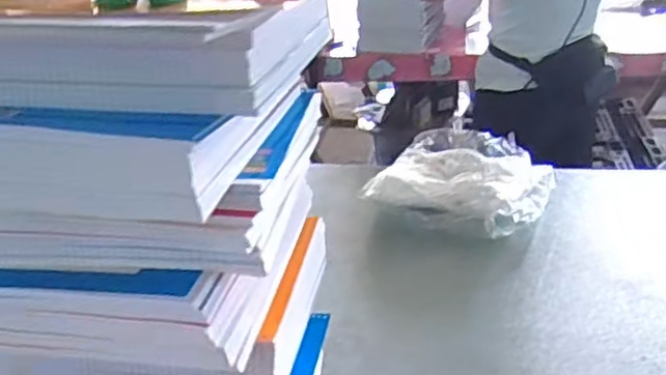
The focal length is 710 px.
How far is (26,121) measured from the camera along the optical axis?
48.0 cm

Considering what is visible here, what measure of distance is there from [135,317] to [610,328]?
0.63 m

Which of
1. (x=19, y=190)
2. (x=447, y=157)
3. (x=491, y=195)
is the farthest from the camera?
(x=447, y=157)

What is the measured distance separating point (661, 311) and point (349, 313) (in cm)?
40.3

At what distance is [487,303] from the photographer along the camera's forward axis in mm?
957

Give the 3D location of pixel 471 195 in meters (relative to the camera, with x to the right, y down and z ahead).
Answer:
(0.217, 0.012, 1.118)

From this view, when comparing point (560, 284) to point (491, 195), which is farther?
point (491, 195)

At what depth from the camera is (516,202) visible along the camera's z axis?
114.3cm

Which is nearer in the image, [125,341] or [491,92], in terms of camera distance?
[125,341]

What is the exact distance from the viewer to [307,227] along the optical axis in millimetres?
685

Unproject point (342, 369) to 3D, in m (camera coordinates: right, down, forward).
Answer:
(0.011, 0.211, 0.827)

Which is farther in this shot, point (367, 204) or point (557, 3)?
point (557, 3)

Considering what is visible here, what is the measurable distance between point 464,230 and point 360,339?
32.1 centimetres

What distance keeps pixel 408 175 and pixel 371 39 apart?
1.17 metres

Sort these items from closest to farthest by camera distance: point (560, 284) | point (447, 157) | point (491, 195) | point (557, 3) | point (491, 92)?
1. point (560, 284)
2. point (491, 195)
3. point (447, 157)
4. point (557, 3)
5. point (491, 92)

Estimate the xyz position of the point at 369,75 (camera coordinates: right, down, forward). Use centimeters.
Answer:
(11.7, -35.7, 226.3)

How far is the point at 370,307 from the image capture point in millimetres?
935

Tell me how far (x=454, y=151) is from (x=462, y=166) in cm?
5.0

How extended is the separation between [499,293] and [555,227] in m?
0.20

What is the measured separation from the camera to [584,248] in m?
1.10

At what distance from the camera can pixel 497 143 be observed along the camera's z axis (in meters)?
1.28

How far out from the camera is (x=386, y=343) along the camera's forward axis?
2.877 feet

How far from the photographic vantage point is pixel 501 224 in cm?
109.2
